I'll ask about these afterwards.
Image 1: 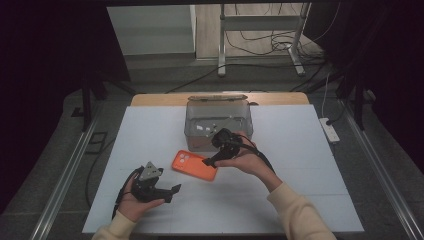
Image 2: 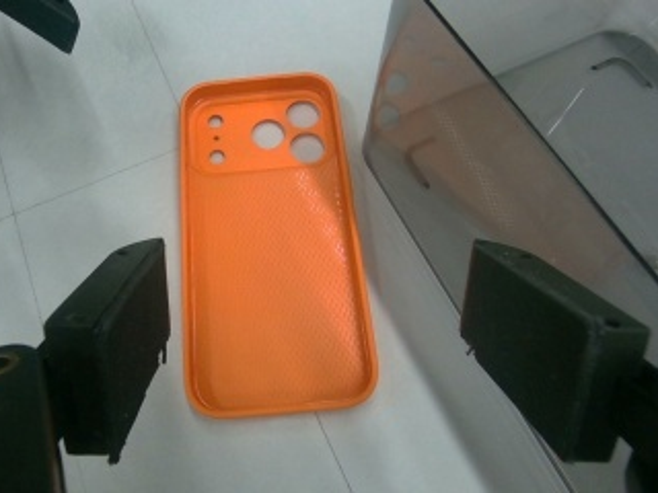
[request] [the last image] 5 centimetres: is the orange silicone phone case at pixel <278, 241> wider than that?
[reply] yes
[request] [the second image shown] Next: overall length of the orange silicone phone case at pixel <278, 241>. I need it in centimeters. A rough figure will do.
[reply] 16 centimetres
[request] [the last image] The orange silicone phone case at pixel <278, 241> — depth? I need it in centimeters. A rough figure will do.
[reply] 20 centimetres
